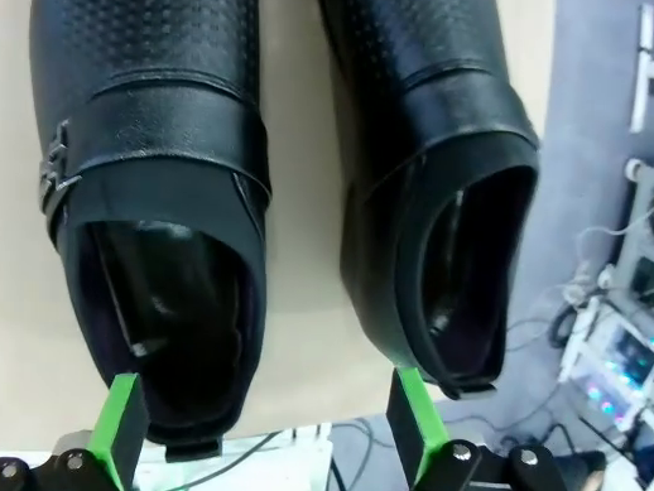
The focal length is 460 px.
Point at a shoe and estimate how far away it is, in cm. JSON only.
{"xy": [155, 177], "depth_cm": 11.9}
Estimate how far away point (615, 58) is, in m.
1.169
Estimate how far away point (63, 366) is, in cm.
25.5
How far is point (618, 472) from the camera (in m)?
1.569
